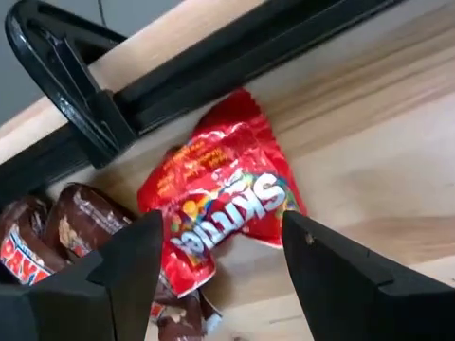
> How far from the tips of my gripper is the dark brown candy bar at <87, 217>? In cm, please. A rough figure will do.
7 centimeters
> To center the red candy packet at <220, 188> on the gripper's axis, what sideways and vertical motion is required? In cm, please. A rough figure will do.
left 0 centimeters, up 1 centimeter
